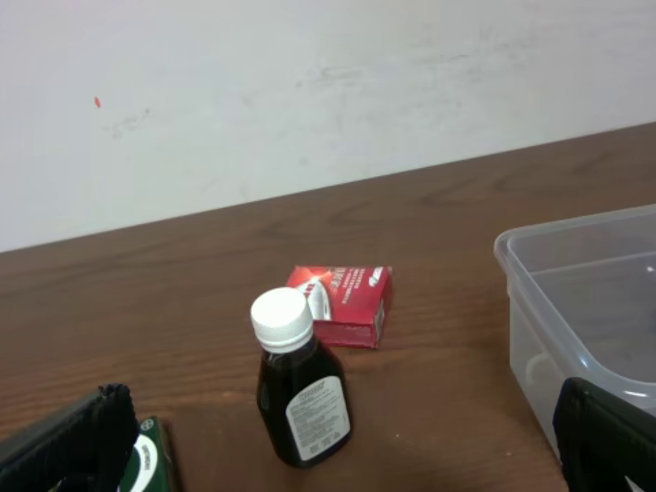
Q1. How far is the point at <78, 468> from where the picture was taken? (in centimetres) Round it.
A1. 8 centimetres

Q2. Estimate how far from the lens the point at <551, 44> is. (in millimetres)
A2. 547 millimetres

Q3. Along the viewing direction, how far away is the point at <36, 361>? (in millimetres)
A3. 396 millimetres

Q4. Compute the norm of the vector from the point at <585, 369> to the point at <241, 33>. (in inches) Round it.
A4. 19 inches

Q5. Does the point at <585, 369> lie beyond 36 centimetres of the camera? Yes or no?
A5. no

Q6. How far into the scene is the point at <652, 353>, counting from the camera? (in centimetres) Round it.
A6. 29 centimetres

